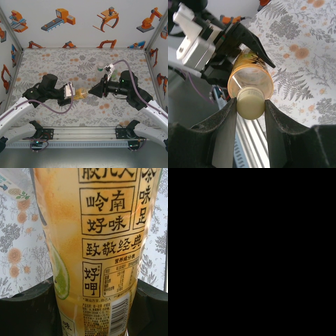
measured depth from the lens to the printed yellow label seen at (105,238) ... 57 mm
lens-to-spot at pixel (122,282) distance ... 70 mm
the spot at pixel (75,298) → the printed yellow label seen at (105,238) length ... 37 mm
